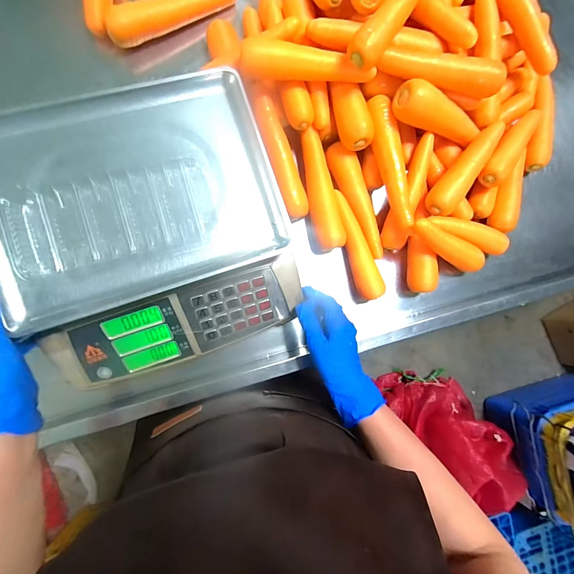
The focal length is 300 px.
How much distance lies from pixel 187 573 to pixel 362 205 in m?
0.481

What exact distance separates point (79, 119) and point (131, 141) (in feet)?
0.198

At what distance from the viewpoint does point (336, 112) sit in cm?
46.4

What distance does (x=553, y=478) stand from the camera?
1151mm

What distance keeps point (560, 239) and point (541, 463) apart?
3.492 ft

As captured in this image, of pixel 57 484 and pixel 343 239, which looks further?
pixel 57 484

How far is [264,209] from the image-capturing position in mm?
389

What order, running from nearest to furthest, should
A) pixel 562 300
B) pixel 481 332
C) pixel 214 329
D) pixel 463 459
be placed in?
pixel 214 329, pixel 463 459, pixel 481 332, pixel 562 300

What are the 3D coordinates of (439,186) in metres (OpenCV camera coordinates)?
(0.247, -0.163, 0.492)

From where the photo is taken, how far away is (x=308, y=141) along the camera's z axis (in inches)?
18.74

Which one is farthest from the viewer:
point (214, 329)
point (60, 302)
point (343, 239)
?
point (343, 239)

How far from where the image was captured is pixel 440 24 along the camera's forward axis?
445 millimetres

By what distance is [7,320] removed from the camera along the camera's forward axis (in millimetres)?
324

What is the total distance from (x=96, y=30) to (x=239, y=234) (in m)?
0.405

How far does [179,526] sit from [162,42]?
65.1 cm

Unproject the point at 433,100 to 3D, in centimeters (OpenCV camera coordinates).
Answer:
(21.4, -27.1, 44.1)

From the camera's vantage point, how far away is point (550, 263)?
61.4cm

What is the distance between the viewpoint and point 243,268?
398 mm

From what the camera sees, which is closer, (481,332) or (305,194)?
(305,194)

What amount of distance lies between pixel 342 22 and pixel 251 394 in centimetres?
52.8

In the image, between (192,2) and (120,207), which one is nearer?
(120,207)

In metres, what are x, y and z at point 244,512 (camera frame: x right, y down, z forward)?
(-0.029, 0.157, 0.211)

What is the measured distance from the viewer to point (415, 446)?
35.4 cm
